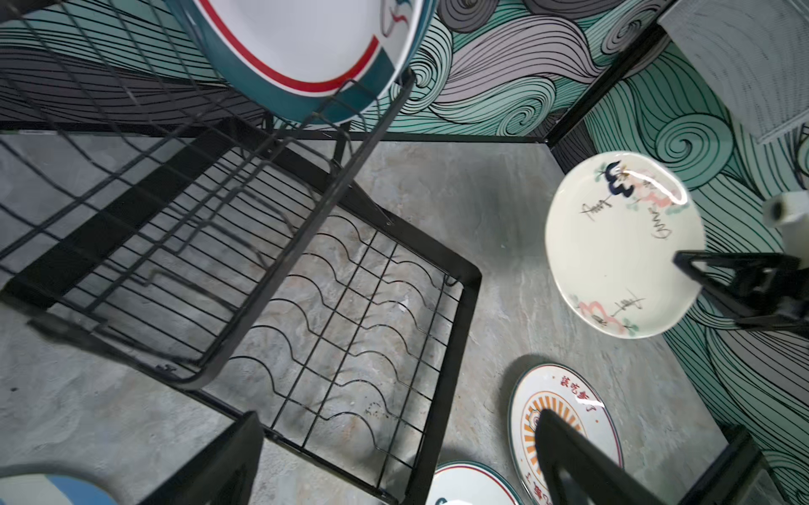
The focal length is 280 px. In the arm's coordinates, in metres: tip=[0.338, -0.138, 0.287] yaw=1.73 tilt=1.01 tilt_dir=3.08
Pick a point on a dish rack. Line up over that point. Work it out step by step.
Dish rack: pixel (212, 260)
Going straight down, the gripper lands at: (322, 423)
Offset right in the picture ~ -0.153 m
Offset up in the picture ~ 0.164 m
Picture right, in the arm's axes = (cos(yaw), sin(yaw)) = (cos(1.73), sin(1.73)) = (-0.159, 0.987)
Picture up, in the arm's axes = (-sin(yaw), cos(yaw)) = (-0.987, -0.159)
Move = offset right * picture right + offset up * picture up = -0.153 * (-0.159, 0.987) + 0.164 * (-0.987, -0.159) = (-0.138, -0.177) m
Target = tip + move = (0.338, -0.138) + (-0.138, -0.177) = (0.200, -0.315) m
Distance to move = sqrt((-0.138)**2 + (-0.177)**2) = 0.224 m
Lined up before the move (within 0.02 m)? 0.224 >= 0.02, so no
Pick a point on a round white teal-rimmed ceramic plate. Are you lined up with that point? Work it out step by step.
Round white teal-rimmed ceramic plate: pixel (467, 482)
Going straight down, the gripper lands at: (322, 423)
Offset right in the picture ~ 0.176 m
Offset up in the picture ~ -0.060 m
Picture right, in the arm's axes = (cos(yaw), sin(yaw)) = (cos(1.73), sin(1.73)) = (-0.159, 0.987)
Picture up, in the arm's axes = (-sin(yaw), cos(yaw)) = (-0.987, -0.159)
Move = offset right * picture right + offset up * picture up = 0.176 * (-0.159, 0.987) + (-0.060) * (-0.987, -0.159) = (0.031, 0.183) m
Target = tip + move = (0.338, -0.138) + (0.031, 0.183) = (0.369, 0.045) m
Distance to move = sqrt(0.031**2 + 0.183**2) = 0.186 m
Lined up (within 0.02 m)? 0.186 >= 0.02, so no
